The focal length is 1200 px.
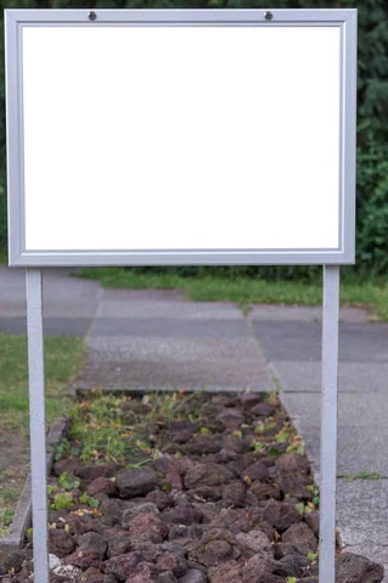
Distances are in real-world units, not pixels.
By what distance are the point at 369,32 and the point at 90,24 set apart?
1049cm

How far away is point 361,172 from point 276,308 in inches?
104

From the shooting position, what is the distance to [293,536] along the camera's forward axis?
474cm

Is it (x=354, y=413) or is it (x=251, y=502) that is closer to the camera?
(x=251, y=502)

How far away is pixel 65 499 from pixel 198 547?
838 millimetres

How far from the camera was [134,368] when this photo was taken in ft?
27.2

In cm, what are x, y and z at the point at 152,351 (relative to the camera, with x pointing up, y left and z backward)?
(-45, 31, -901)

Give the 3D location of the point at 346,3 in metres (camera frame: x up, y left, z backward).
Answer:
(3.13, -1.65, -13.09)

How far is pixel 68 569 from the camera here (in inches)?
173

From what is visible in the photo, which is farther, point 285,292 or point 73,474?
point 285,292

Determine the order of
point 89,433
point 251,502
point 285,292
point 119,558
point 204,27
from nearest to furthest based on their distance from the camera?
point 204,27
point 119,558
point 251,502
point 89,433
point 285,292

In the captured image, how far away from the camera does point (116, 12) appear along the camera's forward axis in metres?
3.52

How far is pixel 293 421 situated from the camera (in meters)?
6.70

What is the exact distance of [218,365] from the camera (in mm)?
8453

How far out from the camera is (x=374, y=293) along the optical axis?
12.2m

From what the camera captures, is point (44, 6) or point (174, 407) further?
point (44, 6)

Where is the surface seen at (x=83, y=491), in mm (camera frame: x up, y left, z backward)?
(-914, 507, -5458)

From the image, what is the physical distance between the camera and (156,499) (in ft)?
17.2

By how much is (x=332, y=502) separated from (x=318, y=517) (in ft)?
4.13

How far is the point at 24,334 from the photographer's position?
381 inches

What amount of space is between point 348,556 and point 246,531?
606 mm

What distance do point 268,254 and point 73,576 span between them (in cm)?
149

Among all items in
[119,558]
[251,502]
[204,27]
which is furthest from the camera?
[251,502]
